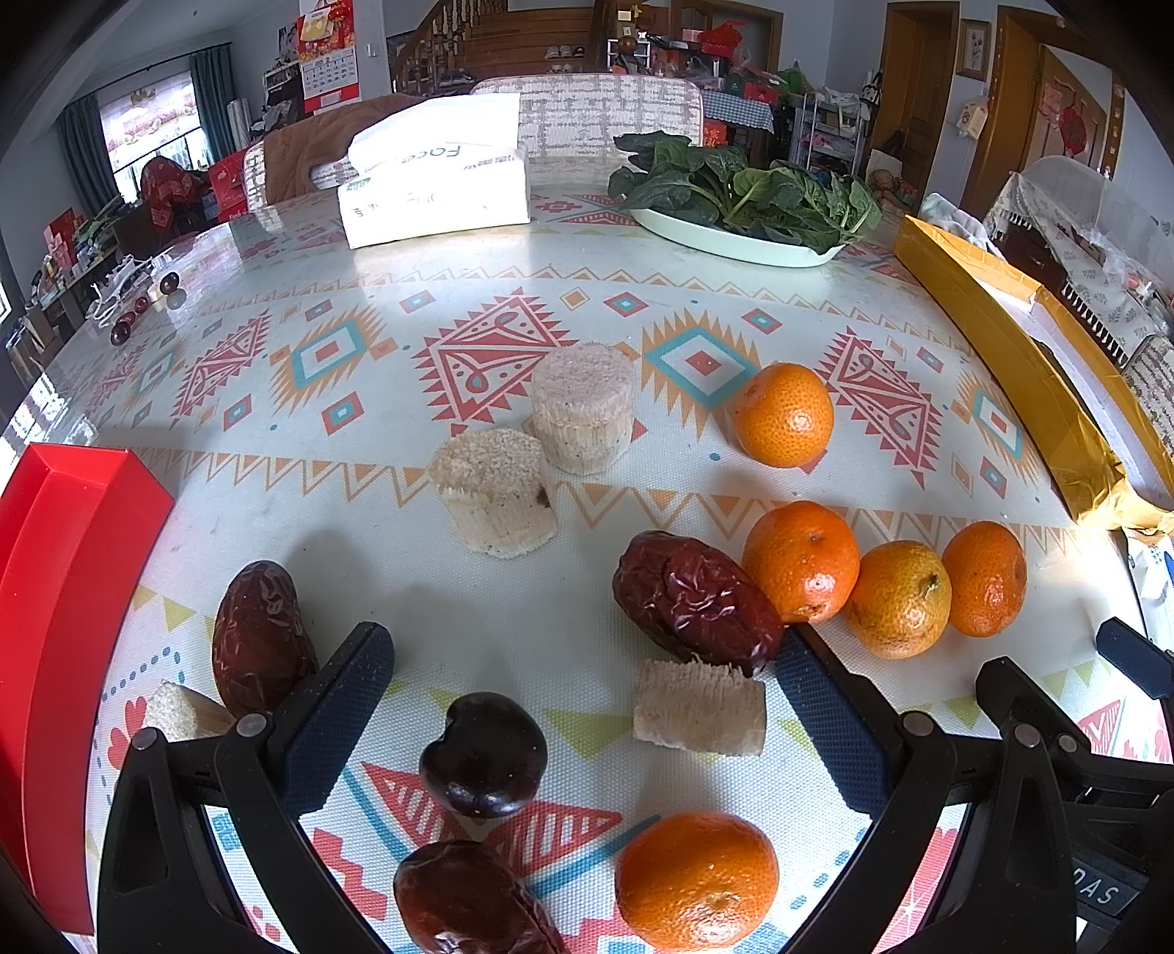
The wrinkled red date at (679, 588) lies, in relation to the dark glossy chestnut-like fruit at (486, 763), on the right side of it in the image.
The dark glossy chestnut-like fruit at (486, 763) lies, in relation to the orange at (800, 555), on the left side of it in the image.
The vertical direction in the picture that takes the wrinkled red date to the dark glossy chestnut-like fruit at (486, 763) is down.
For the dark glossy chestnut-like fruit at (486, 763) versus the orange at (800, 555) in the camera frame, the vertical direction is down.
